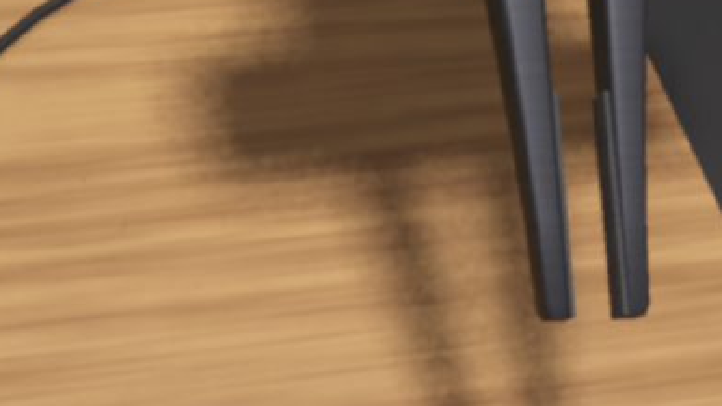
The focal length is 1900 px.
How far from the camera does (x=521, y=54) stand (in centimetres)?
34.4

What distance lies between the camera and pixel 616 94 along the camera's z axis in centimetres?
34.7

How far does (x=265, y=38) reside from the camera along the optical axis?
1.678 feet

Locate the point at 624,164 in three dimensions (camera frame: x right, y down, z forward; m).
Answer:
(0.048, -0.007, 0.346)

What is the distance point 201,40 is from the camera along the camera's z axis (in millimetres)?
509

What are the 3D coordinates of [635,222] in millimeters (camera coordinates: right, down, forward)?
(50, 4, 344)

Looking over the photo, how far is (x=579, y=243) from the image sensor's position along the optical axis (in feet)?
1.535

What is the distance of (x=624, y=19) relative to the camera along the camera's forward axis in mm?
350

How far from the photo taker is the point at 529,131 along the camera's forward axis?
0.342 metres

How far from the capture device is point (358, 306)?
1.472 ft

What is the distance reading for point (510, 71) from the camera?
0.345 meters
